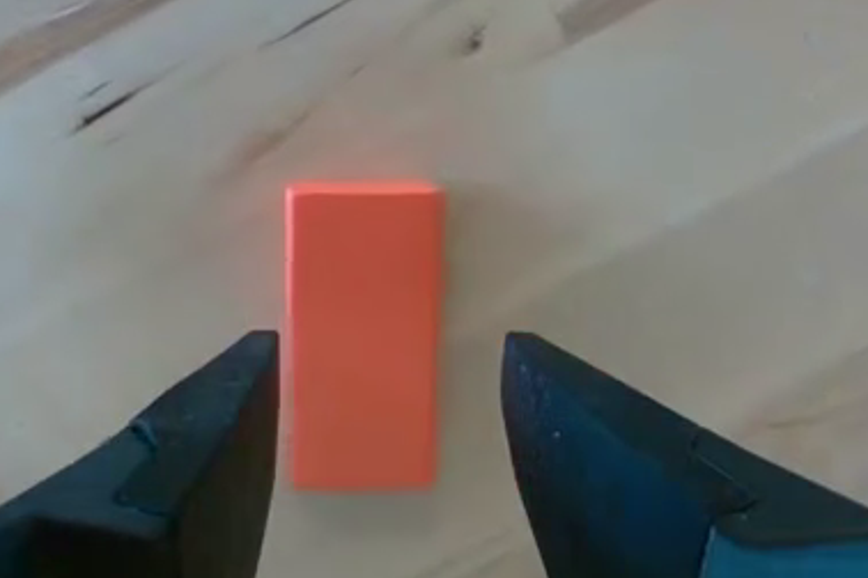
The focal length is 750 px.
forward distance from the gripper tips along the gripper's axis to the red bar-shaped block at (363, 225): 34 mm
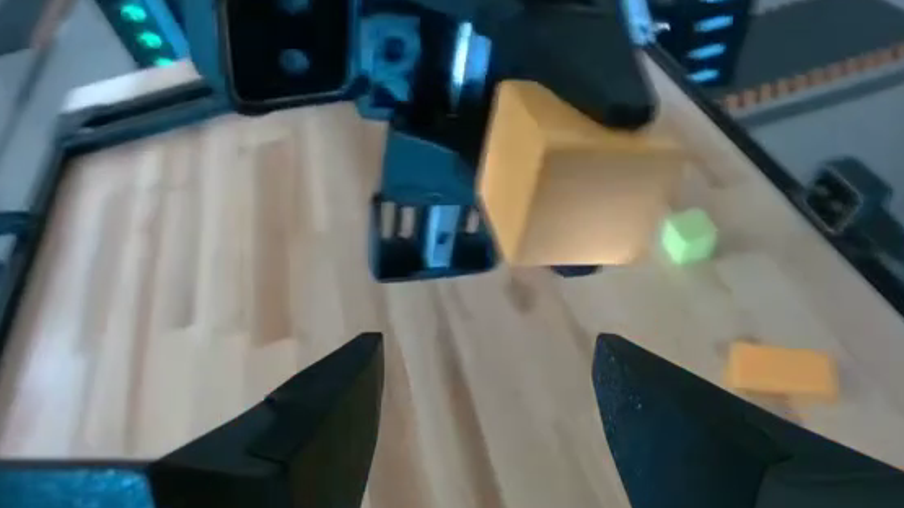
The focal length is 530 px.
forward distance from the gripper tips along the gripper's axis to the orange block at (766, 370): 219 mm
